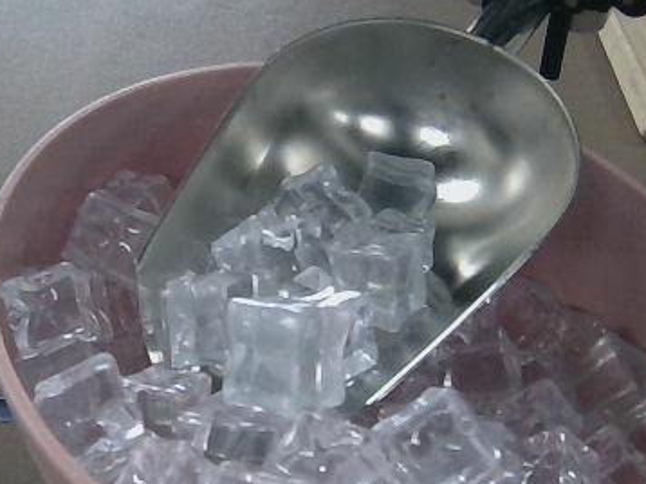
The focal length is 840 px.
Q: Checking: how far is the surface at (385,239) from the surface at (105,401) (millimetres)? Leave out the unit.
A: 91
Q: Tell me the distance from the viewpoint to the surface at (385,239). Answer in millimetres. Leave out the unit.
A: 244
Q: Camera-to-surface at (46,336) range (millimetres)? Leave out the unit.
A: 218
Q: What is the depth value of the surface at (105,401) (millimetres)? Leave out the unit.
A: 208
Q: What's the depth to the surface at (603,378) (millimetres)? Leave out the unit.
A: 253
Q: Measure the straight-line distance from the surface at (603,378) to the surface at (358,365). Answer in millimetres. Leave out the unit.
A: 79
